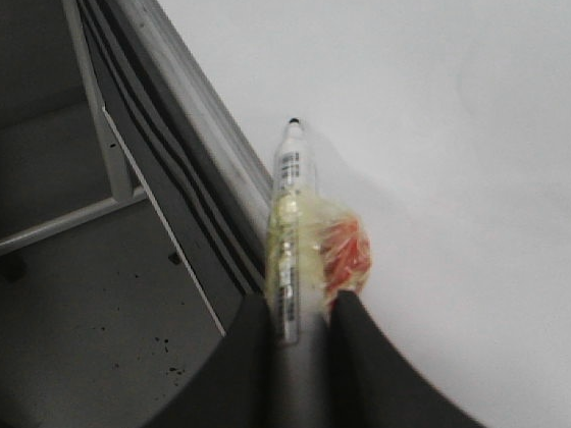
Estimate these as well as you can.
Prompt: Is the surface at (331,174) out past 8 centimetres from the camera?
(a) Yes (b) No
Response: a

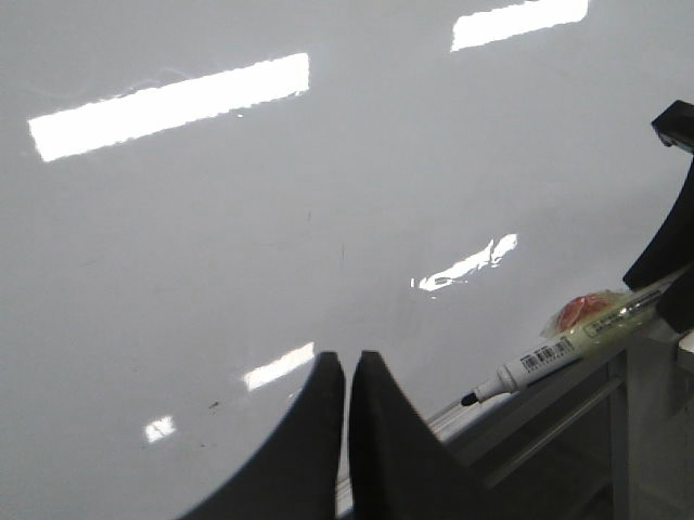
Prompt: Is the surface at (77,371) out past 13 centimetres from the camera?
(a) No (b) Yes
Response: b

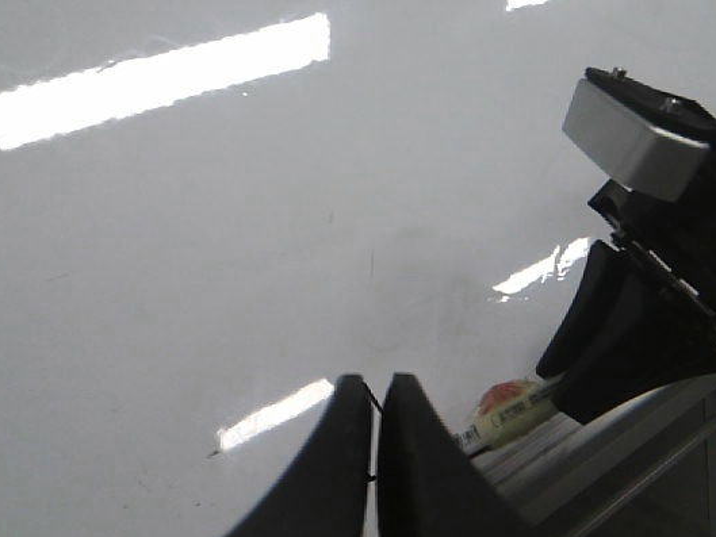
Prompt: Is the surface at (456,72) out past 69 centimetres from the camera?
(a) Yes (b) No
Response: b

